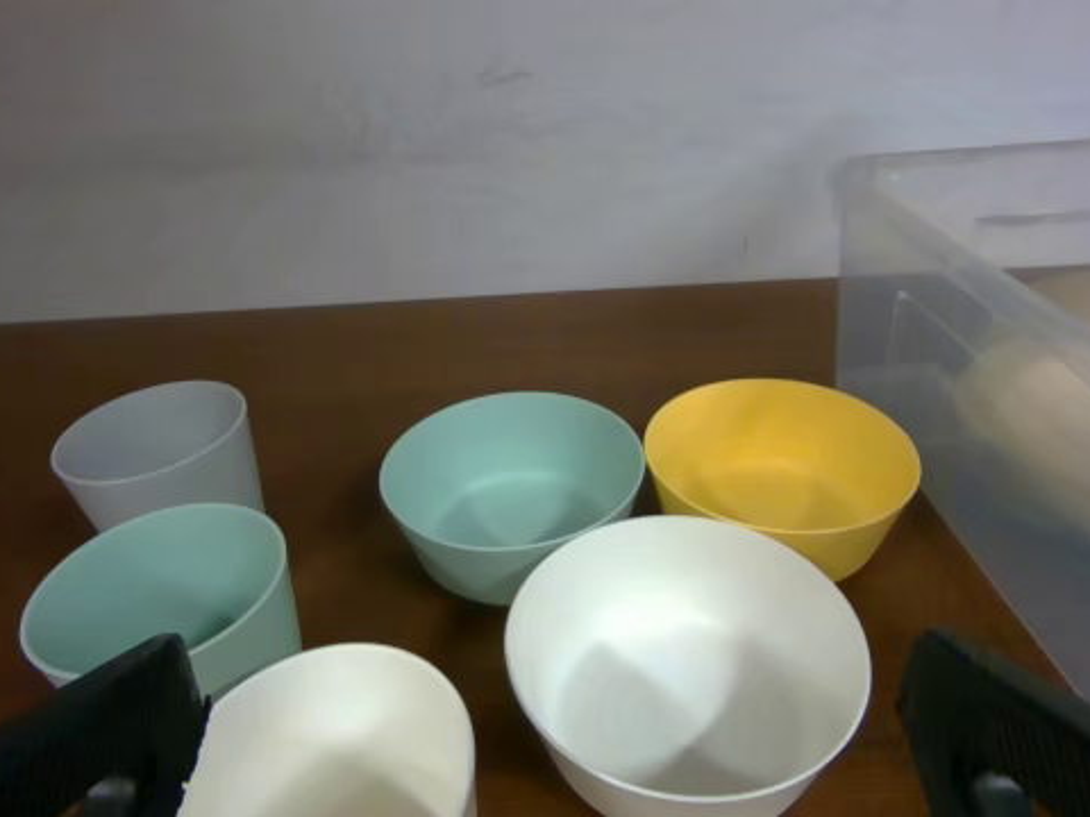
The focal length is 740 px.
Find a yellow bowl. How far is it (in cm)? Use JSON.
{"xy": [780, 457], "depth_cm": 38.9}
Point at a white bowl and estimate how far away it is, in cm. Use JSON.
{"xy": [689, 650], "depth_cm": 28.4}
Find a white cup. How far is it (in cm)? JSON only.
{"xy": [189, 464], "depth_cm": 28.3}
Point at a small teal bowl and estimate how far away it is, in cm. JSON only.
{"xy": [514, 473], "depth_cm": 39.3}
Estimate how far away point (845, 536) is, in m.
0.287
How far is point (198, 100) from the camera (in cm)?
54.6
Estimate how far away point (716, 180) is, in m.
0.571
